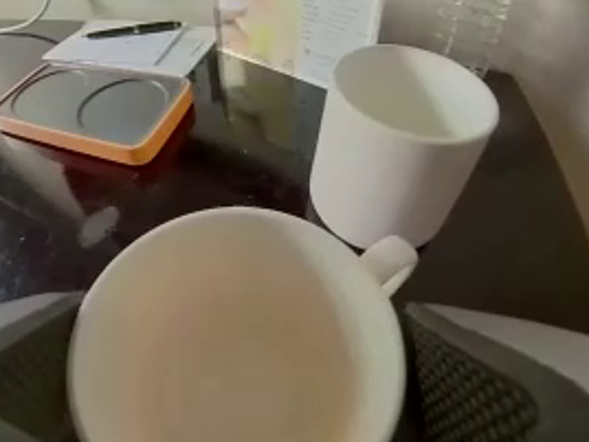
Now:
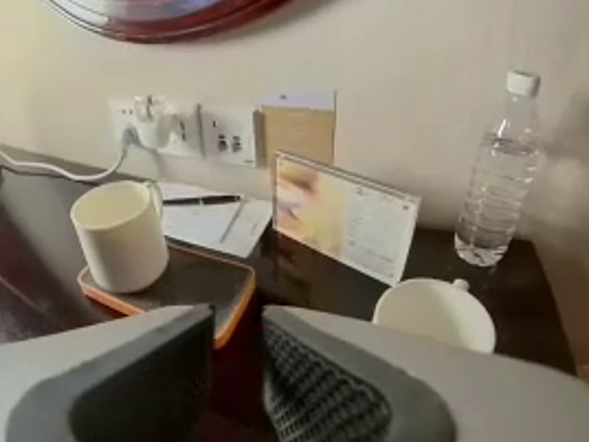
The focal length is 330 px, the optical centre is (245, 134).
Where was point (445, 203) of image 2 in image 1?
[413, 22]
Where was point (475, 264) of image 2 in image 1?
hidden
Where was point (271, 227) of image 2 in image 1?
[215, 49]
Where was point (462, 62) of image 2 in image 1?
out of view
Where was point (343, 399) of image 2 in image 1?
on the gripper
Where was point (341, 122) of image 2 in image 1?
out of view
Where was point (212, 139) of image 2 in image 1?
out of view
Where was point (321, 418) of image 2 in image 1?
on the gripper
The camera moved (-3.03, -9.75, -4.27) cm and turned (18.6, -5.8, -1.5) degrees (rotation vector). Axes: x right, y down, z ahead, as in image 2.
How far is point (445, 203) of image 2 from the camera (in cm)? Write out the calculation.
In image 1: (413, 22)
Lens distortion: too large to triangulate
Estimated depth ≈ 38.2 cm
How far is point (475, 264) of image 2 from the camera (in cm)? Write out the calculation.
In image 1: hidden, so can't triangulate
Estimated depth ≈ 32.6 cm
